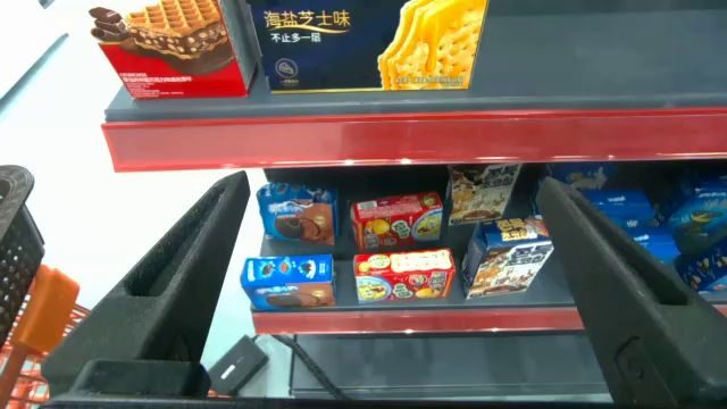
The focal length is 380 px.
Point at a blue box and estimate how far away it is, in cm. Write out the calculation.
Location: (286, 282)
Edge pixels: (242, 284), (333, 280)
Apparent size = √((333 - 242)² + (284 - 280)²) = 91 px
Actual size ≈ 13.4 cm
Distance = focal length · actual size / apparent size = 380 · 13.4 / 91 = 56.0 cm
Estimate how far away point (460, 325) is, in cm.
62.4
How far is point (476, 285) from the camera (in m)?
0.575
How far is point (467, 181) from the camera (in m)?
0.601
